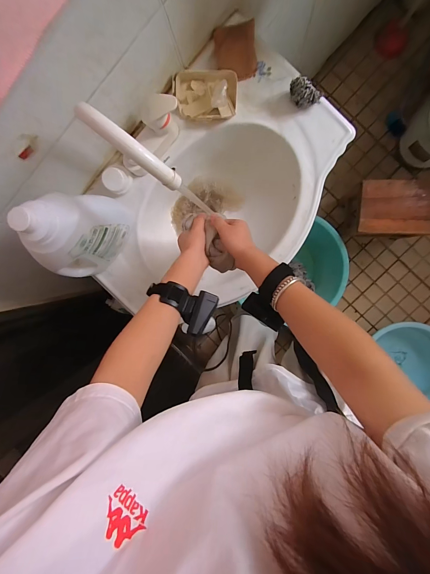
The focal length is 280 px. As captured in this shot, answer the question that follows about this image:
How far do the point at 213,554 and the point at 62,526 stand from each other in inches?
4.00

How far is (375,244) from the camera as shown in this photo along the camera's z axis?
1.269 m

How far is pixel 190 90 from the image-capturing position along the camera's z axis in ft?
1.856

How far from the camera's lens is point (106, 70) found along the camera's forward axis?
1.413ft

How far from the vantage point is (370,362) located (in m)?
0.287

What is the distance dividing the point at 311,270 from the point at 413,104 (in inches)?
34.32

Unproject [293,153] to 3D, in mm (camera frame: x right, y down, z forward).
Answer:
(162, -275, 575)

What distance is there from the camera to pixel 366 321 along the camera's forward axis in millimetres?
1292

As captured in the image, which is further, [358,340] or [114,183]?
[114,183]

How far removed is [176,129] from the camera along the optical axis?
1.938 feet

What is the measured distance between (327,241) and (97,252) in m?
0.961

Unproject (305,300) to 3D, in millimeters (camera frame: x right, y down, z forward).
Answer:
(115, 18, 356)

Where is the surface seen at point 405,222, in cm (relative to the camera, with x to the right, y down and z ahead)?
(67.9, -23.0, 99.4)

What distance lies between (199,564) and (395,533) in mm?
116

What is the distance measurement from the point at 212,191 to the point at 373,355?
538 millimetres

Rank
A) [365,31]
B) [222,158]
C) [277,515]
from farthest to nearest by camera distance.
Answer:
[365,31] → [222,158] → [277,515]

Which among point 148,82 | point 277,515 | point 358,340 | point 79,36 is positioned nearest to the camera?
point 277,515

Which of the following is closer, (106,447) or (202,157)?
(106,447)

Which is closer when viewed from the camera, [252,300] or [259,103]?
[252,300]

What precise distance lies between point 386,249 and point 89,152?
126.0 centimetres

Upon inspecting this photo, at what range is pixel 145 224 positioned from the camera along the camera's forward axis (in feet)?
2.093

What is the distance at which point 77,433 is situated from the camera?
25.8 cm

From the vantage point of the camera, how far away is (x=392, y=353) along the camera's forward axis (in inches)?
50.33
